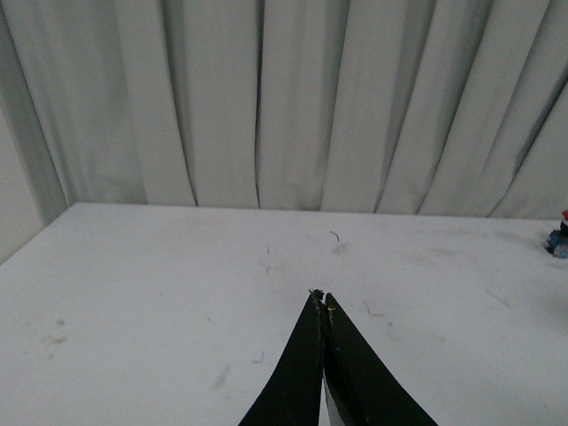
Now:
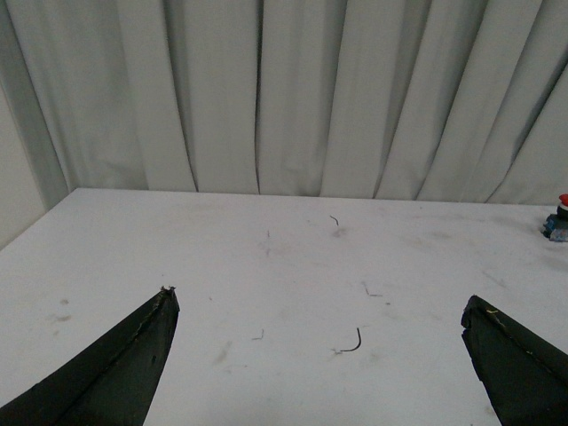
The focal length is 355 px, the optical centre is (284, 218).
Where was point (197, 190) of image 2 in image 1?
[197, 205]
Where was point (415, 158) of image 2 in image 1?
[417, 173]
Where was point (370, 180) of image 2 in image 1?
[371, 195]
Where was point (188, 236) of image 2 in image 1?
[187, 253]
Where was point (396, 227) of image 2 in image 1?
[397, 243]
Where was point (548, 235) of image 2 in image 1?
[552, 251]
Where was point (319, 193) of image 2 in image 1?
[319, 208]
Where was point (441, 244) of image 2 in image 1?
[443, 260]
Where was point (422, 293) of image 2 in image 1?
[425, 312]
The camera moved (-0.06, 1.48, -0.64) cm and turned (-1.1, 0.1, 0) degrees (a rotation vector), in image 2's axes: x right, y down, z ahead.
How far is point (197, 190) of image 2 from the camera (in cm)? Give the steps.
In image 1: (197, 205)
Lens distortion: small
With the camera's turn undone = (197, 205) rotated by (1.1, -0.1, 0) degrees = (196, 198)
Disparity in y = 198 − 190 = 8 px, too small to triangulate
Estimated depth ≈ 69.9 cm
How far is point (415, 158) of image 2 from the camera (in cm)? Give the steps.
In image 1: (417, 173)
Lens distortion: small
With the camera's turn undone = (417, 173) rotated by (1.1, -0.1, 0) degrees = (417, 166)
Disparity in y = 166 − 158 = 8 px, too small to triangulate
Estimated depth ≈ 64.1 cm
